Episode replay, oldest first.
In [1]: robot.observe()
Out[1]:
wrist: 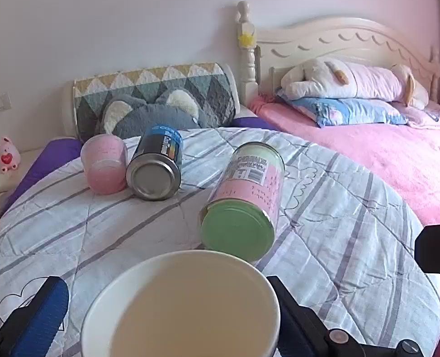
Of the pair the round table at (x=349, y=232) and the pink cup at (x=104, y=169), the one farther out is the pink cup.
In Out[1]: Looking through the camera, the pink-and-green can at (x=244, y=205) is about 21 centimetres away.
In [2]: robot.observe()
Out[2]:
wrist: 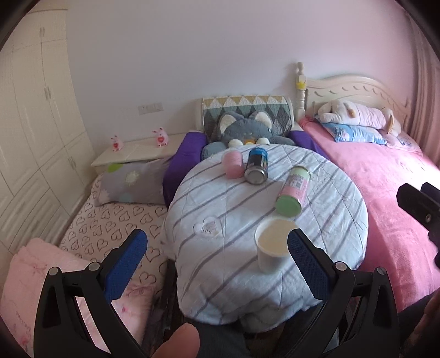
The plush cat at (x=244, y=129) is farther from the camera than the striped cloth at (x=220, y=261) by 76 centimetres.
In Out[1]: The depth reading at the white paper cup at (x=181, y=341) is 12 centimetres.
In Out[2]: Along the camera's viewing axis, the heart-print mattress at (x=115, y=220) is 97 centimetres out.
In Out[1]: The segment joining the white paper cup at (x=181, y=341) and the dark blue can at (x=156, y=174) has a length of 22 centimetres.
